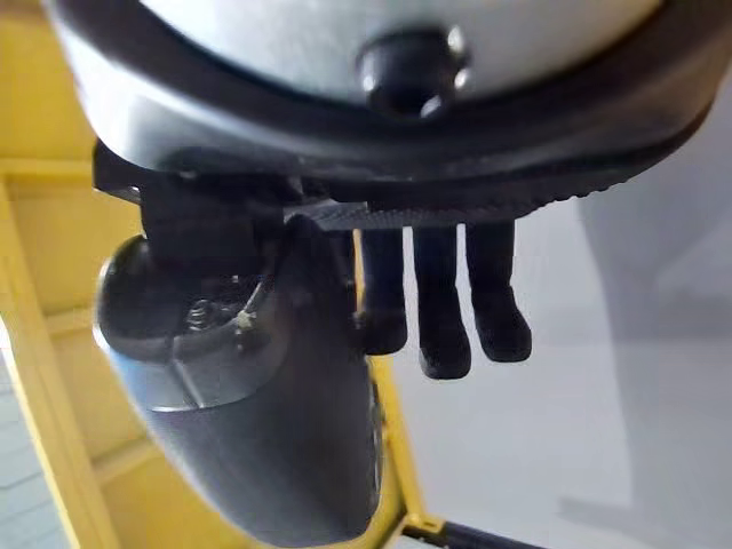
Operator: i need the depth for the spot at pixel <208, 469>
Robot: 0.063 metres
Operator: Where along the depth axis is the spot at pixel <128, 275>, counting from the camera?
Robot: 0.063 metres
Operator: I want to know how far the spot at pixel <149, 254> is from the camera.
Robot: 0.063 metres
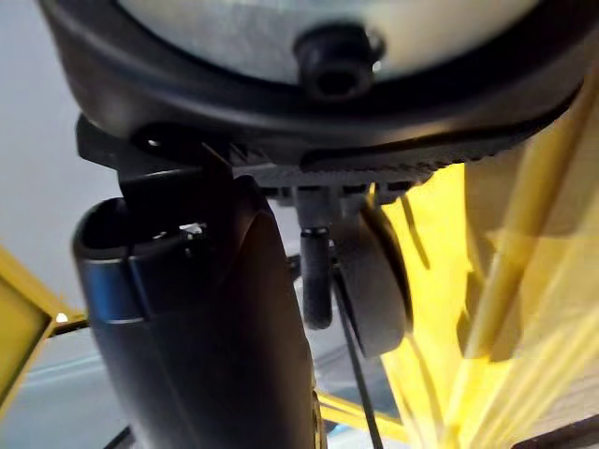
Operator: i need the depth for the spot at pixel <489, 278>
Robot: 0.106 metres
Operator: Where along the depth axis is the spot at pixel <197, 125>, counting from the camera?
Robot: 0.062 metres
Operator: I want to know how far the spot at pixel <261, 163> is from the camera.
Robot: 0.075 metres
